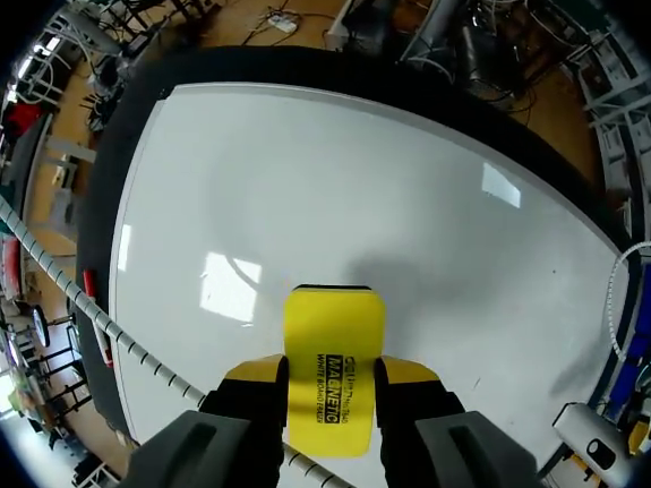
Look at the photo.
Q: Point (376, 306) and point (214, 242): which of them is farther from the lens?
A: point (214, 242)
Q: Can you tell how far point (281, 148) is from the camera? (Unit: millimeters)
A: 200mm
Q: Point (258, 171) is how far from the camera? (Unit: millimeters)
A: 200mm
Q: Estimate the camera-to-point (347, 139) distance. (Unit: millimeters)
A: 197mm
